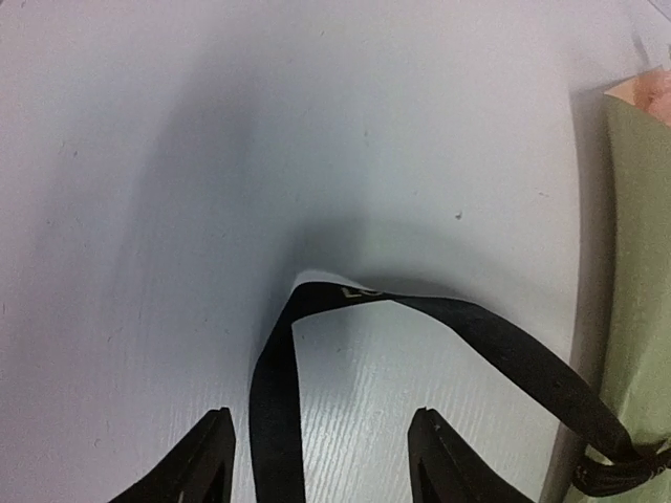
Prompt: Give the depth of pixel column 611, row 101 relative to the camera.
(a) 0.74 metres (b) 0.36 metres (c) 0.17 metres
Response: (c) 0.17 metres

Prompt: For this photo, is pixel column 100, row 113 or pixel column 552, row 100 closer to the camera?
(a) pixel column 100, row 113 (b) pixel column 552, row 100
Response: (a) pixel column 100, row 113

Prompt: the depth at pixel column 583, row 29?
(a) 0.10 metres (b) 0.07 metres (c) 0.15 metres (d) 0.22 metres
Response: (d) 0.22 metres

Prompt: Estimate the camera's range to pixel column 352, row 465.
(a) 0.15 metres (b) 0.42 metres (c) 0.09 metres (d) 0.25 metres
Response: (a) 0.15 metres

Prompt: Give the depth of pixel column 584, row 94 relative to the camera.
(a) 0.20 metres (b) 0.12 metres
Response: (a) 0.20 metres

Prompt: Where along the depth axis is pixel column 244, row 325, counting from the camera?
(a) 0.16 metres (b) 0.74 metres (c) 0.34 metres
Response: (a) 0.16 metres

